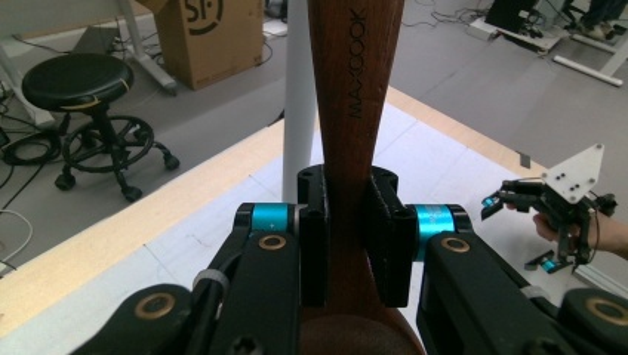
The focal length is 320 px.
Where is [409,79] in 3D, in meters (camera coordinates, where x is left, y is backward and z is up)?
(-0.639, -2.152, 0.662)

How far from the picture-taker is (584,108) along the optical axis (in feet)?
7.13

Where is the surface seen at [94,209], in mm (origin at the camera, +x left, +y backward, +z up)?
(842, -1220, -121)

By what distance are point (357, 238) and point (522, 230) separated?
58.1cm

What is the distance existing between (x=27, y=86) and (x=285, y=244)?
4.164 ft

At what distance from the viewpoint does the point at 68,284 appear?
0.41 m

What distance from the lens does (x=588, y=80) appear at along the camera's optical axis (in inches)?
98.18

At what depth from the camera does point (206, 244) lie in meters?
0.47

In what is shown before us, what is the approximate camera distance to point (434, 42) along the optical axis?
261.9 centimetres

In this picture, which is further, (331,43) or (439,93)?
(439,93)

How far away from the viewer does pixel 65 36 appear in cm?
202.8

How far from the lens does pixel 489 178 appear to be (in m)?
0.64

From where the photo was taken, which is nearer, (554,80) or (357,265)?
(357,265)

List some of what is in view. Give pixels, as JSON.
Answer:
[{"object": "white pole", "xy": [299, 95]}]

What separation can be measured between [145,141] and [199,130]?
31.1 centimetres

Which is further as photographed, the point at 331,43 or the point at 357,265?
the point at 357,265

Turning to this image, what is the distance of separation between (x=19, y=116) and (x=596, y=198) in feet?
6.72

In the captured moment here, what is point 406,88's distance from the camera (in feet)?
6.80
